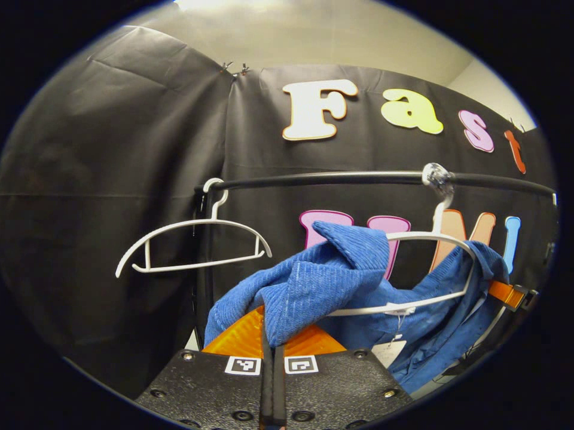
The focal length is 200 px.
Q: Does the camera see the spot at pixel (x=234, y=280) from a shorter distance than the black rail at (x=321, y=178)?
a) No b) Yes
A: a) No
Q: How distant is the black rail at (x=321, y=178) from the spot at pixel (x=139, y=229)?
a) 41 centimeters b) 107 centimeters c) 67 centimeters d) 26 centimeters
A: a) 41 centimeters
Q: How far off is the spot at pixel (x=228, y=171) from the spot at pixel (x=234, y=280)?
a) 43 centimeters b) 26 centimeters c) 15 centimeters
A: a) 43 centimeters
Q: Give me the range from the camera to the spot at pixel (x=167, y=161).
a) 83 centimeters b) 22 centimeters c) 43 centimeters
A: c) 43 centimeters
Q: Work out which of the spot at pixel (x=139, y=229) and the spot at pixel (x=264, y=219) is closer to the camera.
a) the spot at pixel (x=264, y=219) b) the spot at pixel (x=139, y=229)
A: b) the spot at pixel (x=139, y=229)
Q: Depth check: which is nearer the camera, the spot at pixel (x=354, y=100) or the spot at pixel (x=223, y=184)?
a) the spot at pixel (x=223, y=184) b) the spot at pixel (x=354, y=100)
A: a) the spot at pixel (x=223, y=184)
